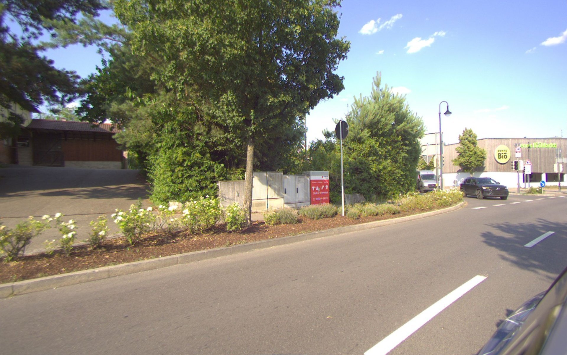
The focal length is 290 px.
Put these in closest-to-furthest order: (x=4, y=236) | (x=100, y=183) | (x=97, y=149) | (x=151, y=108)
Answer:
(x=4, y=236) → (x=151, y=108) → (x=100, y=183) → (x=97, y=149)

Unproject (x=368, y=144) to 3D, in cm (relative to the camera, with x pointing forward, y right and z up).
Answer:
(1489, 449, 145)

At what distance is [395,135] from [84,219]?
48.6ft

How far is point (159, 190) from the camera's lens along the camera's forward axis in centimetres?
952

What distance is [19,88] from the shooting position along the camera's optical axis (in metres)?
9.43

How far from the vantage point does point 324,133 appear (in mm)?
17135

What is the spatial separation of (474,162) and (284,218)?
5190 cm

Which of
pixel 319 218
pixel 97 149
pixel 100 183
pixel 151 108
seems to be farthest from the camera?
pixel 97 149

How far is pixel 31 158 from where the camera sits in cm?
3160

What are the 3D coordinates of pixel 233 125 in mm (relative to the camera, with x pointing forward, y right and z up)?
(6896, -1092, 1106)

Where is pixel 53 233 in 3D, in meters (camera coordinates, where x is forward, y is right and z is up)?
(6.32, -4.86, -1.23)

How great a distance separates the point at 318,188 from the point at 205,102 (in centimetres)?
721

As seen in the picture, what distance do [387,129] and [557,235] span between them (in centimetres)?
971

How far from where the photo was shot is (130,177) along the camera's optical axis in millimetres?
18910

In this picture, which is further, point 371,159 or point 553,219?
point 371,159

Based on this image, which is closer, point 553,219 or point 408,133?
point 553,219

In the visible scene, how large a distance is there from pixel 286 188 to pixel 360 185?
494 centimetres

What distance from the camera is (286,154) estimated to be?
1649cm

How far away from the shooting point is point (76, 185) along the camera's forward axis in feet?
46.6

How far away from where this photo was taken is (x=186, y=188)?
9.51 metres

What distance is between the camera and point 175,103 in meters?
9.34

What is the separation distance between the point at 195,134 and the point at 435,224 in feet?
26.3

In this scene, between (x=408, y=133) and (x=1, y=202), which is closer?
(x=1, y=202)
